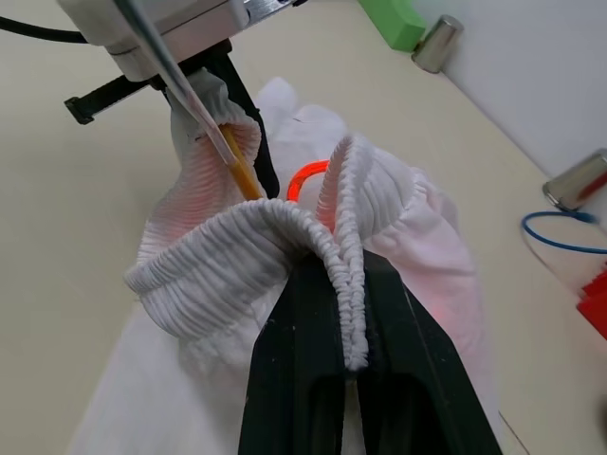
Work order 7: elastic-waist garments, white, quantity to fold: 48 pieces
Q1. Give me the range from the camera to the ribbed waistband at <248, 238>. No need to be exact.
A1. 84 millimetres

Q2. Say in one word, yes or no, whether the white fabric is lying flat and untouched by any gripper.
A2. No

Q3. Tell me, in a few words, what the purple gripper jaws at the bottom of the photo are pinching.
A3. The jaws are black; they're pinching ribbed white fabric

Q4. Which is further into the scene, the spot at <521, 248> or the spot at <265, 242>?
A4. the spot at <521, 248>

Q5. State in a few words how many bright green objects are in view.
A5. One green object

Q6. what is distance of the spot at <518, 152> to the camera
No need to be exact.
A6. 589 millimetres

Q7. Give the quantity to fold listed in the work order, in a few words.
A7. 48 pieces

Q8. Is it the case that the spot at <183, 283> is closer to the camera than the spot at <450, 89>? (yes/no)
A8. yes

